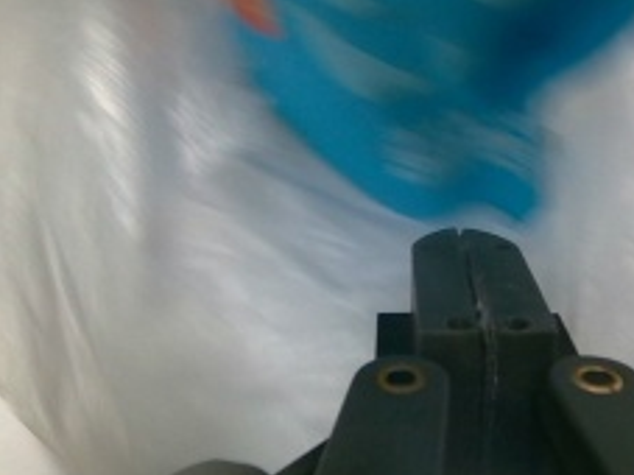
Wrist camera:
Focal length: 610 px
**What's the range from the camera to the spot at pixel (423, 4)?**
~90 mm

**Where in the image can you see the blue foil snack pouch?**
(431, 62)

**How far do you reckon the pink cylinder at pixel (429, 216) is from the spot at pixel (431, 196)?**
I'd need a view that shows the pink cylinder, and this one doesn't.

